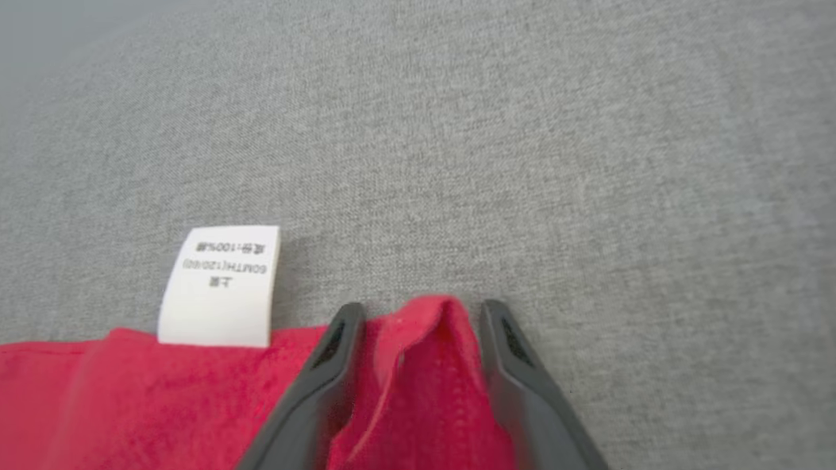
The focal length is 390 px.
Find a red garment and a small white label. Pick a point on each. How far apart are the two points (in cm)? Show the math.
Red garment: pixel (84, 436), depth: about 10.4 cm
Small white label: pixel (217, 295), depth: about 9.9 cm
Difference in the image plane: about 5.6 cm
Depth difference = 10.4 - 9.9 = 0.5 cm
Distance = sqrt(difference in the image plane^2 + depth difference^2) = sqrt(5.6^2 + 0.5^2) = 5.6 cm
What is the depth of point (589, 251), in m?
0.09
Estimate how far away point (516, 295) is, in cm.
9.2
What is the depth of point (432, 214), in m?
0.10
